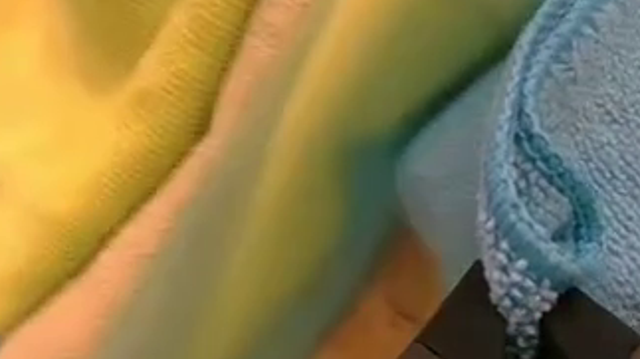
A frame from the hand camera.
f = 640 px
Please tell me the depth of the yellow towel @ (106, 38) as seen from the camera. 17.2 centimeters
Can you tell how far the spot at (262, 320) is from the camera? 16.9 centimeters
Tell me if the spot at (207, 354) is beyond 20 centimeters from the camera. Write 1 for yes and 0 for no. 0
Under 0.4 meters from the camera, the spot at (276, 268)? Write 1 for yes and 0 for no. 1
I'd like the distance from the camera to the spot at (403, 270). 17.7 centimeters
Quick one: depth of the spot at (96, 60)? 17.7 centimeters
